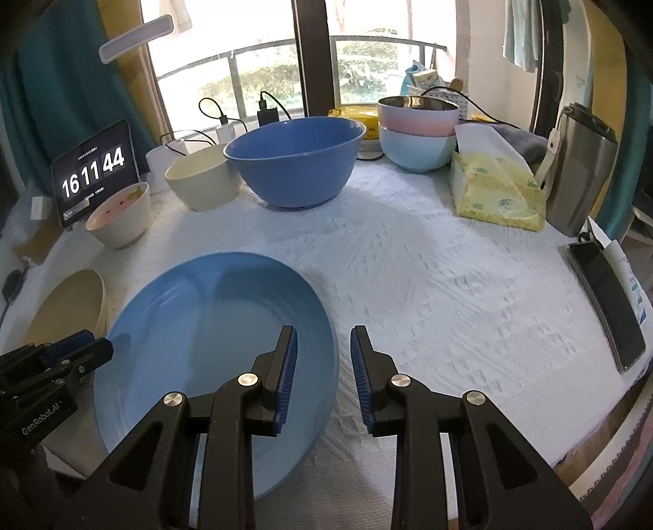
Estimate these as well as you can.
<question>Estimate depth: the yellow tissue pack at pixel (496, 190).</question>
<answer>In camera coordinates, the yellow tissue pack at pixel (496, 190) has a depth of 22.2 centimetres.</answer>
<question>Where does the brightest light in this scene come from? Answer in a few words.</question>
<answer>The windows at the back</answer>
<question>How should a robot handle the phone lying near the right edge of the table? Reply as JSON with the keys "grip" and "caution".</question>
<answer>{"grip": "hold it gently by its long side edges", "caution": "avoid pressing on the screen or letting it drop off the table"}</answer>
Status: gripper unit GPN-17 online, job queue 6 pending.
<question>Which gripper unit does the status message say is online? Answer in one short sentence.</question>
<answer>The gripper unit online is GPN-17.</answer>
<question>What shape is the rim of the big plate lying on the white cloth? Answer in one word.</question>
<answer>Round</answer>
